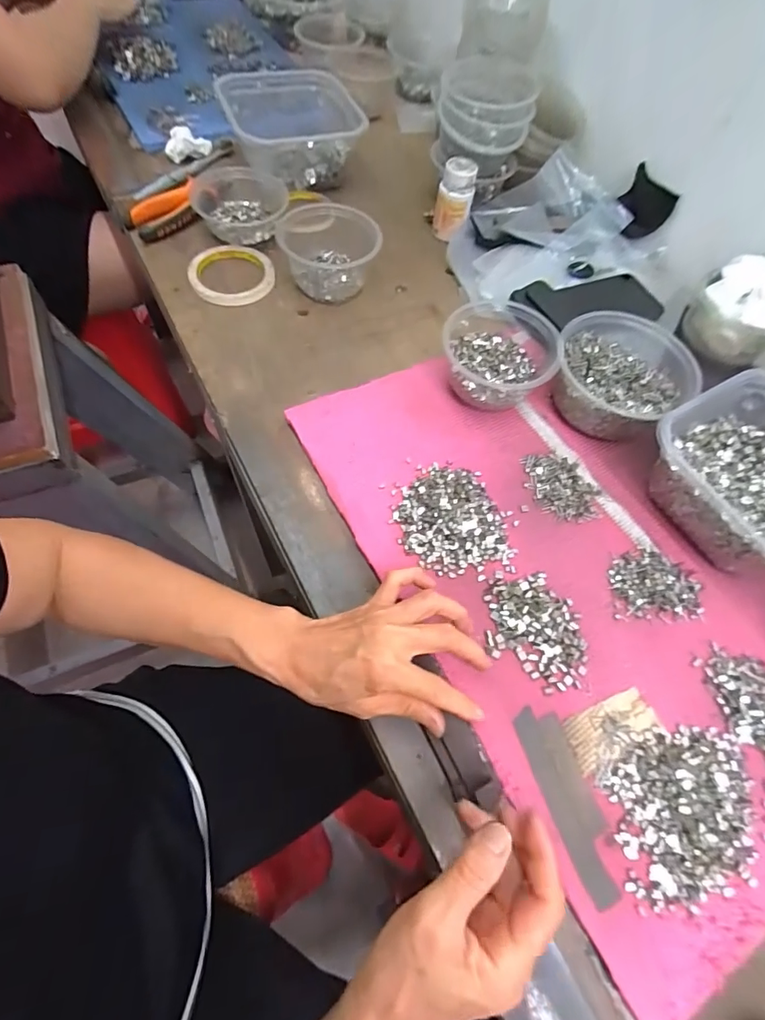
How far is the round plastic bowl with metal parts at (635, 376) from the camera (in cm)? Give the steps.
Opposite edges: (551, 383), (702, 383)
Real span ≈ 15.6 cm
Span in the image = 702 - 551 = 151 px
Focal length ≈ 470 px
Depth = focal length · real span / span in the image = 470 · 15.6 / 151 = 48.6 cm
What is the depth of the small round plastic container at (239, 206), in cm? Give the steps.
Opposite edges: (190, 204), (289, 204)
Real span ≈ 12.6 cm
Span in the image = 289 - 190 = 99 px
Depth = focal length · real span / span in the image = 470 · 12.6 / 99 = 59.8 cm
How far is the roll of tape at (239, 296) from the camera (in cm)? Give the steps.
Opposite edges: (187, 276), (275, 276)
Real span ≈ 10.6 cm
Span in the image = 275 - 187 = 88 px
Depth = focal length · real span / span in the image = 470 · 10.6 / 88 = 56.6 cm
